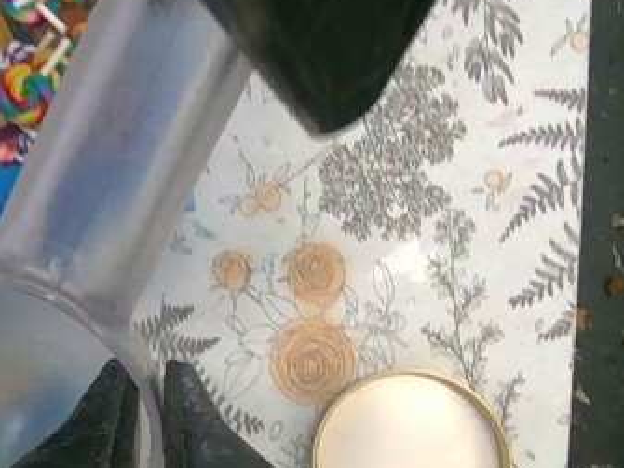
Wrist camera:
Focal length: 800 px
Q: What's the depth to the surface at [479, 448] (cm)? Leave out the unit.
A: 37.1
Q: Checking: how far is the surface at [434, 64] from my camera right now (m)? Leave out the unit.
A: 0.392
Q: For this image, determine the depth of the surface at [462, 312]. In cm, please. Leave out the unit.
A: 38.0
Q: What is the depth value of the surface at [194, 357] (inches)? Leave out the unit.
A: 14.8
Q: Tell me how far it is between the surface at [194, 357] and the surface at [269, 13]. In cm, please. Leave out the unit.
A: 30.1
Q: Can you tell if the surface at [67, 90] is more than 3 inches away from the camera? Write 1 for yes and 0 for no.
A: 1
